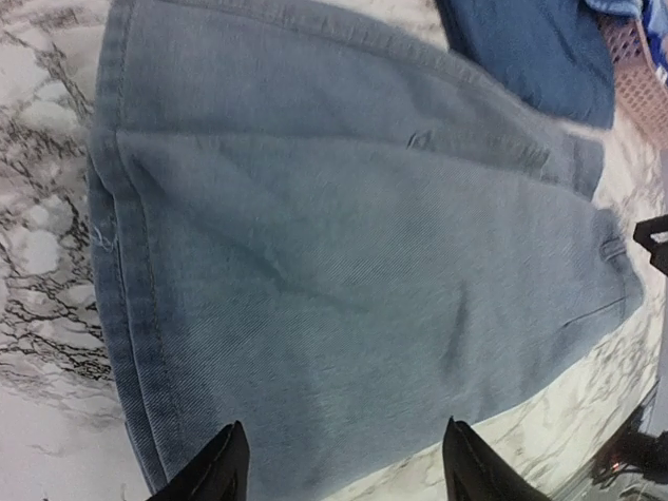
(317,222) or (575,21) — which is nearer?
(317,222)

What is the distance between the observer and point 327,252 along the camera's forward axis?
0.591ft

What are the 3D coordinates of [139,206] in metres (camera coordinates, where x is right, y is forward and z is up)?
(-0.089, 0.146, 0.020)

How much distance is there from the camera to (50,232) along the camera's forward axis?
134mm

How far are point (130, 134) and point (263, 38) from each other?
86 millimetres

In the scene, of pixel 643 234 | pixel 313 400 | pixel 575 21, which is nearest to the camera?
pixel 313 400

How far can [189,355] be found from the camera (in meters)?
0.153

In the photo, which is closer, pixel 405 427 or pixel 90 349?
pixel 90 349

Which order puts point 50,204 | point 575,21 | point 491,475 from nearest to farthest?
point 491,475, point 50,204, point 575,21

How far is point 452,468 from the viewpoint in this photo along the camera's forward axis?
3.17 inches

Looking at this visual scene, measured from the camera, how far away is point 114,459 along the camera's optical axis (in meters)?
0.144

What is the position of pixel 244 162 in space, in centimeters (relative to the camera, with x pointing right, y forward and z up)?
(-4.2, 16.2, 4.1)

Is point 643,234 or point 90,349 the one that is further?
point 643,234

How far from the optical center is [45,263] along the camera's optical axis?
5.25 inches

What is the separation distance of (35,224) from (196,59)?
114 millimetres

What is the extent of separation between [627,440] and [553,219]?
50.3 cm

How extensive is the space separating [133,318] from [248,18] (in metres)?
0.164

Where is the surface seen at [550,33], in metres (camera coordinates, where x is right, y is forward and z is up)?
(0.202, 0.249, 0.206)

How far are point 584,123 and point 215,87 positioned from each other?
0.363 m

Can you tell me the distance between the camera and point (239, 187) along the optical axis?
160 mm

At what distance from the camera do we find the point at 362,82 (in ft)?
0.629

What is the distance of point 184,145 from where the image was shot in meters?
0.151

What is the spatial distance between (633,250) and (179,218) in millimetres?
527
